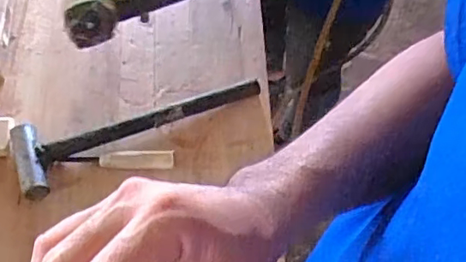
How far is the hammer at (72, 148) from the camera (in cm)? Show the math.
Opposite edges: (20, 192), (259, 81)
Real size across the view ≈ 31.0 cm
Size in pixels = sqrt((259 - 20)^2 + (192 - 81)^2) = 264 px
Focal length ≈ 560 px
Depth = focal length * real size / size in pixels = 560 * 31.0 / 264 = 65.8 cm
